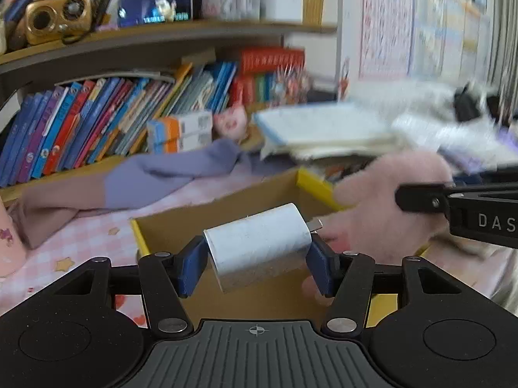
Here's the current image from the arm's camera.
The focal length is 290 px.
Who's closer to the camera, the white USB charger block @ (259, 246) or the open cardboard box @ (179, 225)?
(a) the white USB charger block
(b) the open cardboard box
a
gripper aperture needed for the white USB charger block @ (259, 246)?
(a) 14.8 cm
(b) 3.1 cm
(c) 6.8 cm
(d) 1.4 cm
b
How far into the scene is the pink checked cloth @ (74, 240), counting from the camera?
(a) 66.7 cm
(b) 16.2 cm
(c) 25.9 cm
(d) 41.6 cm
d
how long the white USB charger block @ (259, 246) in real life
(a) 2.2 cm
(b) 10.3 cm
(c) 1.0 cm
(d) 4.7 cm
d
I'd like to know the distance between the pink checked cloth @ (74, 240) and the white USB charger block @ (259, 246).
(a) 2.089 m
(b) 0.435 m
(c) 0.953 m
b
